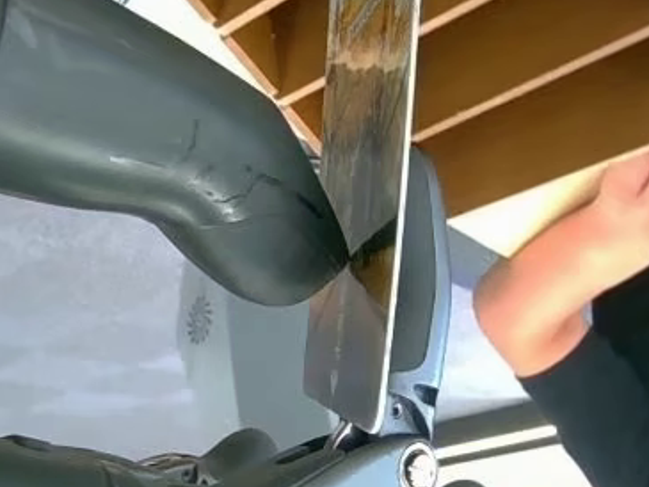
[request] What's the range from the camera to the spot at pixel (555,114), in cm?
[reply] 22.4 centimeters
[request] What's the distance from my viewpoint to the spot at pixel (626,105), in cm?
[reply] 21.3 centimeters
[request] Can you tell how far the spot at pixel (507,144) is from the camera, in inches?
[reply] 9.1 inches
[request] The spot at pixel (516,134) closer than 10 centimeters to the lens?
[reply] No
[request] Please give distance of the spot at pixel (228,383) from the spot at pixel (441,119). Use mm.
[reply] 1161 millimeters
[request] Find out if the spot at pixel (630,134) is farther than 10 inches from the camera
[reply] No
